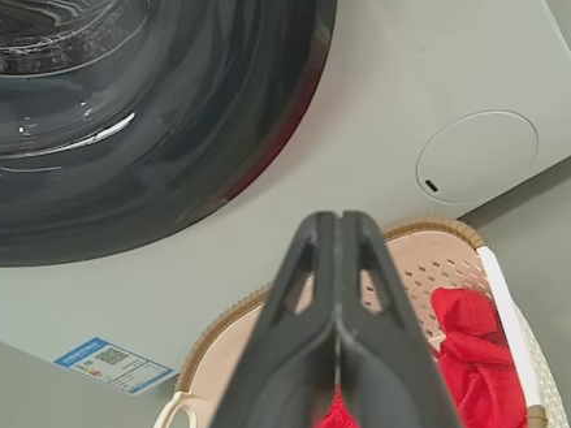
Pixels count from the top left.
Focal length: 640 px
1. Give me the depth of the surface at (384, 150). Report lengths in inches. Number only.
21.1
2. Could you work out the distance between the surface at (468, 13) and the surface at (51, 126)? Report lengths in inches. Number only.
12.8
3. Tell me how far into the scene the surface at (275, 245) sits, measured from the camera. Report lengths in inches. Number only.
23.8
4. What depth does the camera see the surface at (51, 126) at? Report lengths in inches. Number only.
20.0
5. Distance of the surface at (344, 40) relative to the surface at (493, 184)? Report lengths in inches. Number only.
8.4
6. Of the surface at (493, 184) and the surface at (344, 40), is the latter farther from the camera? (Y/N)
N
